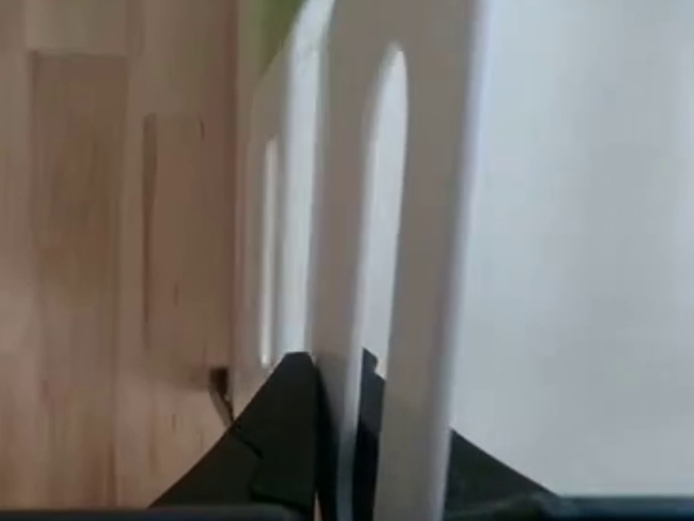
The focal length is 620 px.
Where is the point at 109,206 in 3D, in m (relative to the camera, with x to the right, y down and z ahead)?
(-0.096, -0.022, 0.241)

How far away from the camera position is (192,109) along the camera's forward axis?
249 millimetres

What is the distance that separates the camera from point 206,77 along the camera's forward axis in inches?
9.82

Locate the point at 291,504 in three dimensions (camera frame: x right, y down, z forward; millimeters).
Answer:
(-5, 23, 58)

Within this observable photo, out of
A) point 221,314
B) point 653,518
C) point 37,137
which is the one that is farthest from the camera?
point 221,314

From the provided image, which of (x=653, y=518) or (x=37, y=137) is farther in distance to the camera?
(x=37, y=137)

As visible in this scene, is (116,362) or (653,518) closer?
(653,518)

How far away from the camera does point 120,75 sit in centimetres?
23.7

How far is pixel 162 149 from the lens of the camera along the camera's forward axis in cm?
24.7

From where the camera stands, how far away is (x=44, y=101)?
0.228m

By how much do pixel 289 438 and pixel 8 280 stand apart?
203 mm

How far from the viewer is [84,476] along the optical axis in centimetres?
25.0

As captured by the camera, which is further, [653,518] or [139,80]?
[139,80]

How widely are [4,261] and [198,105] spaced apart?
0.100m

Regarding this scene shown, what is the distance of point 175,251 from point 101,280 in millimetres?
33

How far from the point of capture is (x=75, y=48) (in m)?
0.230

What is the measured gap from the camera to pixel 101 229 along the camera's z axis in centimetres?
24.1

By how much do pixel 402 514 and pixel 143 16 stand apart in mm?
229

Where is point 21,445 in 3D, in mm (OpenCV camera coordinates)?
(-135, 77, 239)

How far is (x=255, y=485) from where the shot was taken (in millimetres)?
61

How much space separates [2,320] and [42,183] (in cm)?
5.7

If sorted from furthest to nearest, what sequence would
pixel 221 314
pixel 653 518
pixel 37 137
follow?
pixel 221 314 → pixel 37 137 → pixel 653 518

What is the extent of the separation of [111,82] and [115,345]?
0.351 ft
